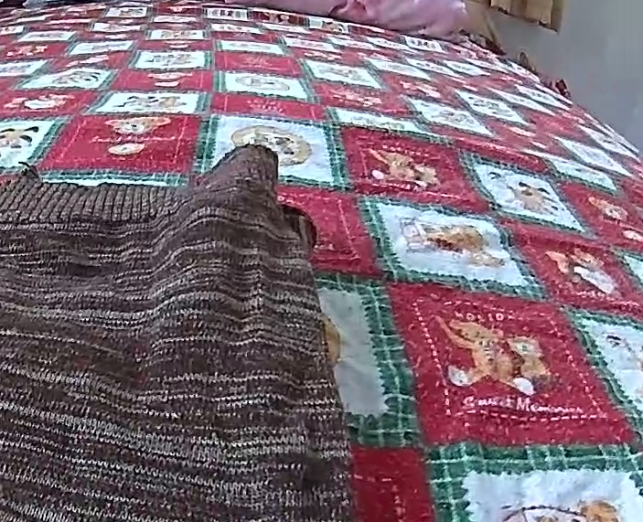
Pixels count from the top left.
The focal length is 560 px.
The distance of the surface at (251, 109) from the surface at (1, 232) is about 27.5cm.
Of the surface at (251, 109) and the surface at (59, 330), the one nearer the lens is the surface at (59, 330).
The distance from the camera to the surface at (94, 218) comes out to 21.6cm.
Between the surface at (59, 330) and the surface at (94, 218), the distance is 6.9cm.
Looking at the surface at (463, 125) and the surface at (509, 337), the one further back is the surface at (463, 125).
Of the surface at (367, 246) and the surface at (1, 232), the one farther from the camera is the surface at (367, 246).
